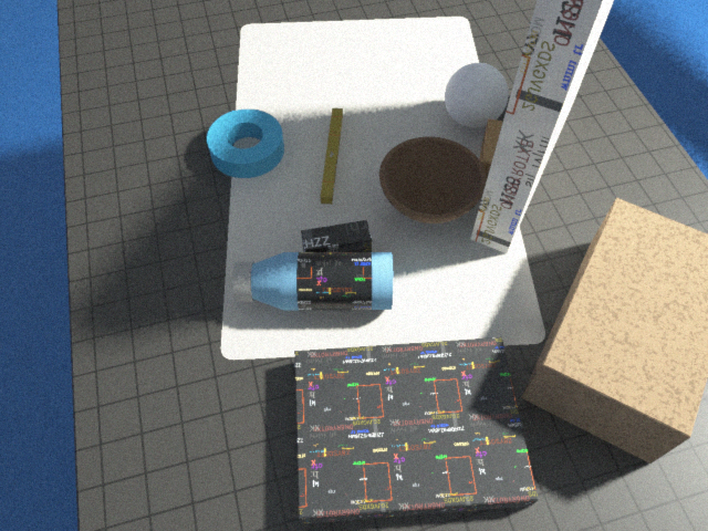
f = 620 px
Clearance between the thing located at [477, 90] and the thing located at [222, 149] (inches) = 6 inches
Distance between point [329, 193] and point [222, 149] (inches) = 4 inches
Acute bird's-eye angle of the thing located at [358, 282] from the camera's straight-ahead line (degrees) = 90°
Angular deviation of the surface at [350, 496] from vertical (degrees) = 90°
